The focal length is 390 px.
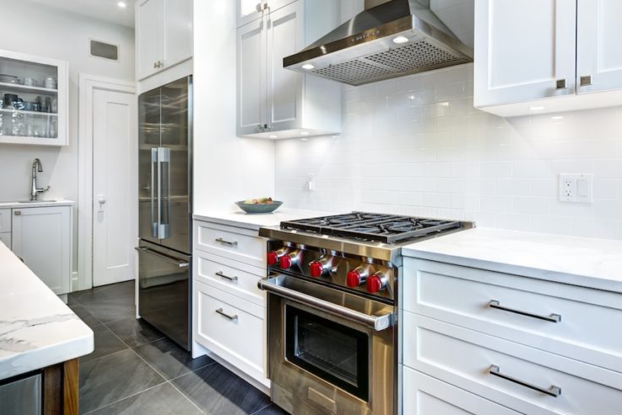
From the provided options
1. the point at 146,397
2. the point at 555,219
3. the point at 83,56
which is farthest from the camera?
the point at 83,56

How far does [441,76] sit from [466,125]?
1.05ft

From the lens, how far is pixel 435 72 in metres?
2.06

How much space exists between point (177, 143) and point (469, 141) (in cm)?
197

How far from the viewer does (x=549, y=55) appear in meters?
1.34

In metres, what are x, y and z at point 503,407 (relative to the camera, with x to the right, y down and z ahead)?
(0.63, 0.64, 1.25)

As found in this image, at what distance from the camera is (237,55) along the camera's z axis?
9.35 feet

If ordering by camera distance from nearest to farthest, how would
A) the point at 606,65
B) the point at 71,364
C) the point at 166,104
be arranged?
the point at 71,364, the point at 606,65, the point at 166,104

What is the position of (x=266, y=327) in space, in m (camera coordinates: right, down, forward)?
(-0.22, 0.63, 2.16)

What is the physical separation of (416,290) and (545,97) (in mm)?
882

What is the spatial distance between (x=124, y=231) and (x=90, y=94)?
1525 millimetres

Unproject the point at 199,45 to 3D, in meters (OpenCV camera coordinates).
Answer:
(-0.74, -1.10, 2.67)

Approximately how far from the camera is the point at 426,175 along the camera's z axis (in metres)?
2.15

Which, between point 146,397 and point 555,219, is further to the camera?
point 146,397

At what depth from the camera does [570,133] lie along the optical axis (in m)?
1.61

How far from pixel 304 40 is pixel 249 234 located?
1.19 m

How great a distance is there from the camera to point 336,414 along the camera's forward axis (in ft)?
5.82

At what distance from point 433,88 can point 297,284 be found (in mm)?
1272

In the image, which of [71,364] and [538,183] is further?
[538,183]

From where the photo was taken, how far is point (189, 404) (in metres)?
2.29

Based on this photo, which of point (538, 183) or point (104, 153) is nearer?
point (538, 183)

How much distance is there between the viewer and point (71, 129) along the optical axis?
4.35 meters

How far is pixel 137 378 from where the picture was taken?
260cm
